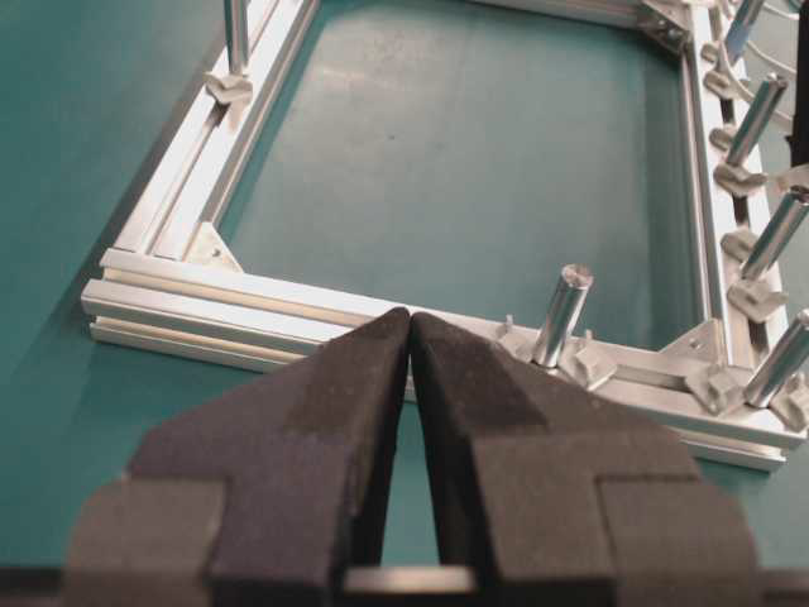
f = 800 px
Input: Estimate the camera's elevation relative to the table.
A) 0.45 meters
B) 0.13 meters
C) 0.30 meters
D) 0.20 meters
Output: C)
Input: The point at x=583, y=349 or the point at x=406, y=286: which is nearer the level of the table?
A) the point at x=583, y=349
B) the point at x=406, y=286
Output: B)
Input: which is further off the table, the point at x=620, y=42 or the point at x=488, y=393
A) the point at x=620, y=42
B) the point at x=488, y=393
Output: B)
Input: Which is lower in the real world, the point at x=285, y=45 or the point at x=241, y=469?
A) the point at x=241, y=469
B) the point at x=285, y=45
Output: B)
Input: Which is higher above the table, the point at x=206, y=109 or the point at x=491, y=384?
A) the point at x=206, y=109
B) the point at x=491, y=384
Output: B)
